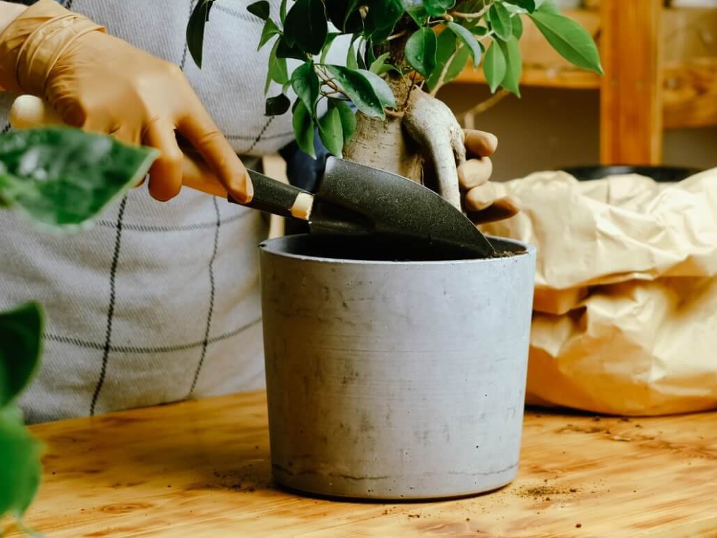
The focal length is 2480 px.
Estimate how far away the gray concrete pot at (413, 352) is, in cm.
174.0
